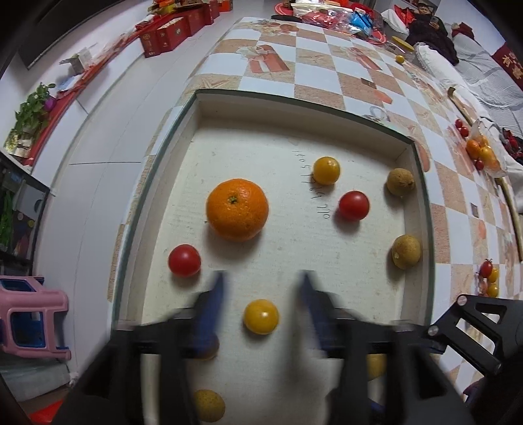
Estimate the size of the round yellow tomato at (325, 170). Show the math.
Real size ≈ 2.1 cm
Edges: (312, 170), (340, 170)
Size in pixels = 340 - 312 = 28 px
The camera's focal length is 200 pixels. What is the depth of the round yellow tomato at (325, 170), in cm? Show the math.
Depth = focal length × real size / size in pixels = 200 × 2.1 / 28 = 15.0 cm
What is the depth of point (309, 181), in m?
0.153
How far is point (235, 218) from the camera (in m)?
0.109
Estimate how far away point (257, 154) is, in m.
0.157
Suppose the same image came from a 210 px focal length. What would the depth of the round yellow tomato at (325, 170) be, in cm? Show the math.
Depth = focal length × real size / size in pixels = 210 × 2.1 / 28 = 15.8 cm
